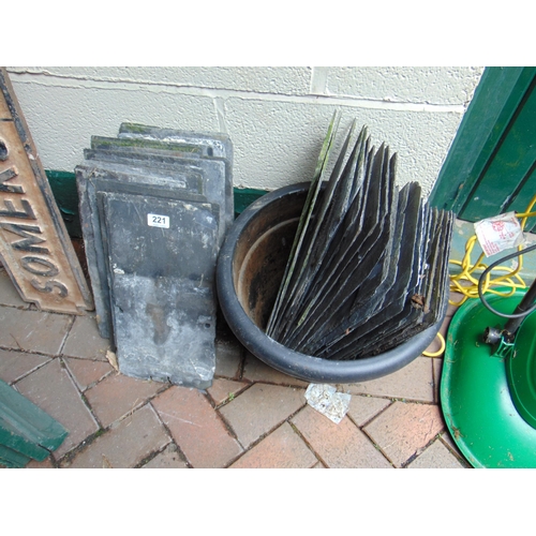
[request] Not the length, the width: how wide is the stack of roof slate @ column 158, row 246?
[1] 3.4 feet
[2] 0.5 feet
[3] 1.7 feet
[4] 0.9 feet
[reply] 4
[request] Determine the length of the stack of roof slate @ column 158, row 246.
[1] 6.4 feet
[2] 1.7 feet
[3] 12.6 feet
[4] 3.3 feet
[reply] 2
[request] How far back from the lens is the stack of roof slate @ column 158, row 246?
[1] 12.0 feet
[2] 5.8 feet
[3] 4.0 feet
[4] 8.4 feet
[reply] 3
